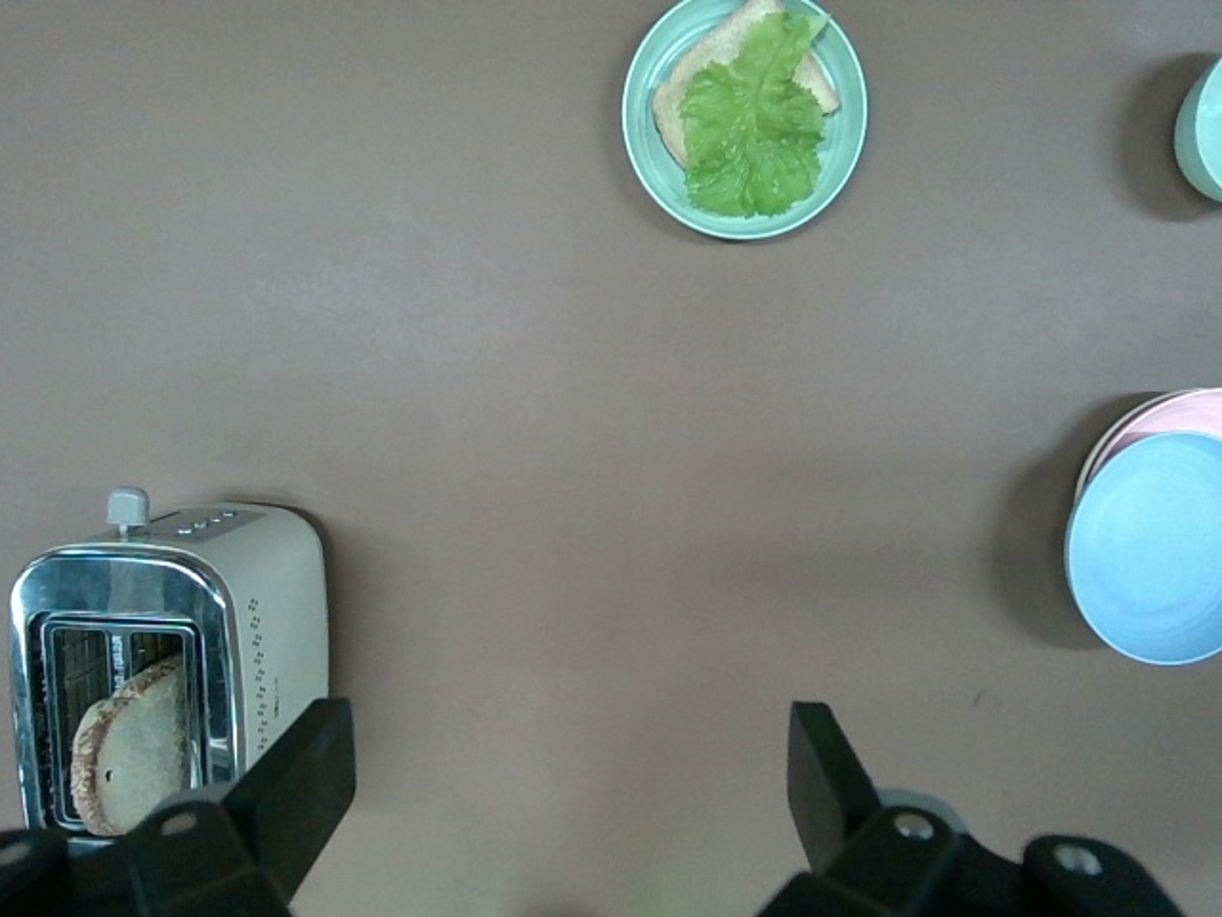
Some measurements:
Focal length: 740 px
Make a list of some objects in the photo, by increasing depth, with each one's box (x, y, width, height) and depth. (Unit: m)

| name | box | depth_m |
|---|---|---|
| bread slice | [71, 655, 118, 182] | 0.483 |
| silver toaster | [10, 487, 318, 354] | 0.508 |
| bread slice | [651, 0, 189, 168] | 0.578 |
| green lettuce leaf | [680, 13, 147, 203] | 0.584 |
| mint green plate | [622, 0, 245, 241] | 0.602 |
| pink plate | [1075, 388, 147, 111] | 0.637 |
| light blue bowl | [1065, 432, 157, 233] | 0.655 |

